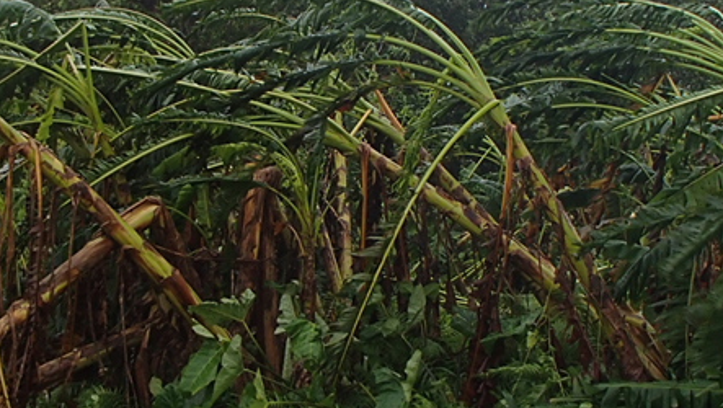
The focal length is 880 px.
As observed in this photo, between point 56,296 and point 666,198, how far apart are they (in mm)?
1837

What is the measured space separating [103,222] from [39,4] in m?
12.2

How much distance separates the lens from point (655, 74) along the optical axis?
371 cm

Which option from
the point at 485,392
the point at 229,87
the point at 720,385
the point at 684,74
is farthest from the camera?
the point at 684,74

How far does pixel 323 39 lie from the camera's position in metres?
2.87

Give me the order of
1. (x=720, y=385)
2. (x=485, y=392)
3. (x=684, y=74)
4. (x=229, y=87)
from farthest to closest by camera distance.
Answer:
(x=684, y=74), (x=229, y=87), (x=485, y=392), (x=720, y=385)

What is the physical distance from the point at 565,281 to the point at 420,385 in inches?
24.2

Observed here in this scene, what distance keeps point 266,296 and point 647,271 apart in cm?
149

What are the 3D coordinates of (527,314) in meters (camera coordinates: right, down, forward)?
(0.63, 0.42, 3.35)

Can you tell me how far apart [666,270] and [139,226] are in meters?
1.71

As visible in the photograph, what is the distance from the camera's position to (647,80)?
4039 mm

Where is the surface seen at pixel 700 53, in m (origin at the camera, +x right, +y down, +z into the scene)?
(1.26, -0.56, 3.28)

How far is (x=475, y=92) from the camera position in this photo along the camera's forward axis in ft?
9.38

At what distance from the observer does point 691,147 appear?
3.01 metres

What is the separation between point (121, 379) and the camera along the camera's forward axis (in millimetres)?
3481

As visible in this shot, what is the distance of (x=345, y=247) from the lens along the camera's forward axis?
3641 mm

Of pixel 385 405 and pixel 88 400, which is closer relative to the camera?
pixel 385 405

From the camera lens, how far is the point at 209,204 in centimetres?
350

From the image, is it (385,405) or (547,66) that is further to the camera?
(547,66)

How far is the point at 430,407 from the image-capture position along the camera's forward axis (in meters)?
2.65

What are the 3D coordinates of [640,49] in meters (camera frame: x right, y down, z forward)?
(1.05, -0.58, 3.32)

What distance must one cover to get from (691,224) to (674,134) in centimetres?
41
